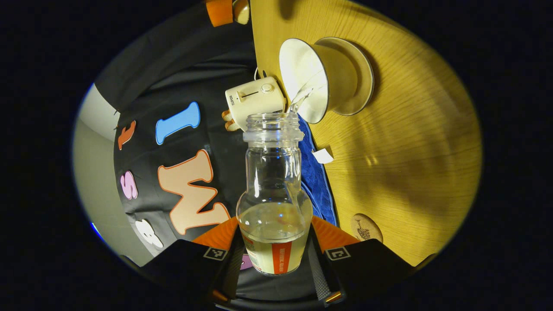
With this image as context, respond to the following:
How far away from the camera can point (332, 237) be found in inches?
3.43

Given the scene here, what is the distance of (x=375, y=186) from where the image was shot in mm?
126

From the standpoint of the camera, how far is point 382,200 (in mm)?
116

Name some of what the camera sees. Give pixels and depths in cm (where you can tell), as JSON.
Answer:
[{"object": "desk", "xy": [402, 150]}, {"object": "saucer", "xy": [360, 75]}, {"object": "bottle", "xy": [273, 190], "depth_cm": 9.2}, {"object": "cup", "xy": [321, 79]}]

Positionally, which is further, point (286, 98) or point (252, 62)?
point (252, 62)

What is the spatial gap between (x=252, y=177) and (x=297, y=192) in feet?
0.112

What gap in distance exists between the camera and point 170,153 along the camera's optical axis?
0.502 metres

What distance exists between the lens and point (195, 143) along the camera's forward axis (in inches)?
19.92

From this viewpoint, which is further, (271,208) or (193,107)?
(193,107)

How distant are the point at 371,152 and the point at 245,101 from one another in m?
0.298

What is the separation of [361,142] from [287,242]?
0.135 metres

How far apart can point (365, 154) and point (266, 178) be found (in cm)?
11.6

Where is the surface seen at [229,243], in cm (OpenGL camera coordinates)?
(-3.5, -7.2, -8.1)

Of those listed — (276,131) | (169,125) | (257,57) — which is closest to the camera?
(276,131)

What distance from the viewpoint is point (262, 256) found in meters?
0.089

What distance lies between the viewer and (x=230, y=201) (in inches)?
19.05

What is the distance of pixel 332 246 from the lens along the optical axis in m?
0.074

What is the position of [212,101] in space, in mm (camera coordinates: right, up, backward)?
(-256, 260, -471)
